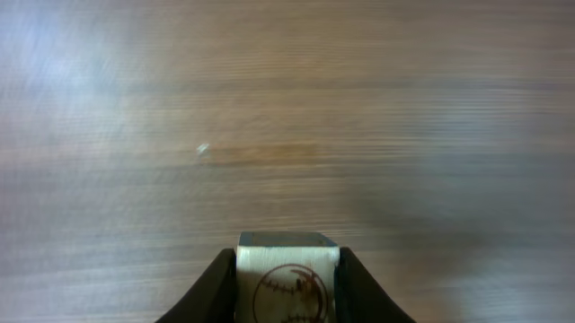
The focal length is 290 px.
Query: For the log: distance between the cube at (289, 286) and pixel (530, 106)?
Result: 25.6 centimetres
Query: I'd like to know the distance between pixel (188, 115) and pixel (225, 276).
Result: 15.6 centimetres
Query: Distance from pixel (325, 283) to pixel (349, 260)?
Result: 0.9 centimetres
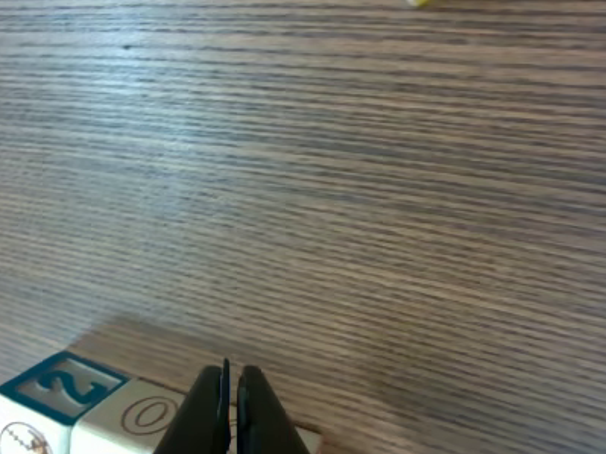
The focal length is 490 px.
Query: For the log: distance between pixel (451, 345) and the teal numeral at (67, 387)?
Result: 10.6 centimetres
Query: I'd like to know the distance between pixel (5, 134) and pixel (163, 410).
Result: 10.2 centimetres
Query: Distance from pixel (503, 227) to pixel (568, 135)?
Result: 2.3 centimetres
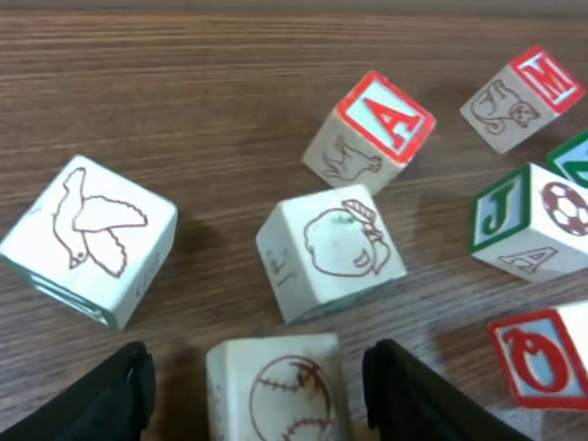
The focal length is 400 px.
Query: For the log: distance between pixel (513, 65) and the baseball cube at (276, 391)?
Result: 16.4 centimetres
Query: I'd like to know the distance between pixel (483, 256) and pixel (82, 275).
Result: 14.2 centimetres
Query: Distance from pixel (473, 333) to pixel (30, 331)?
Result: 14.5 centimetres
